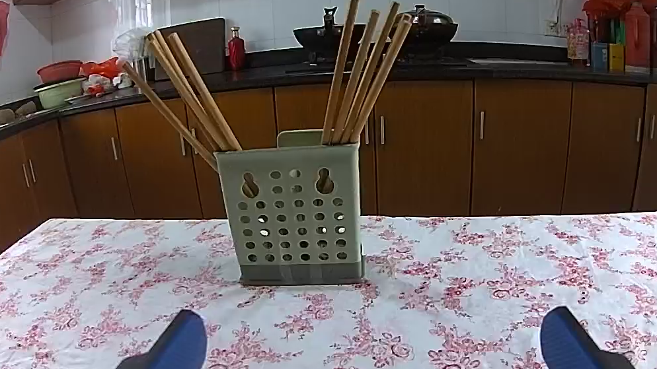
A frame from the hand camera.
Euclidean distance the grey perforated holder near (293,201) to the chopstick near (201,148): 10.1 cm
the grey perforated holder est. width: 12.4 cm
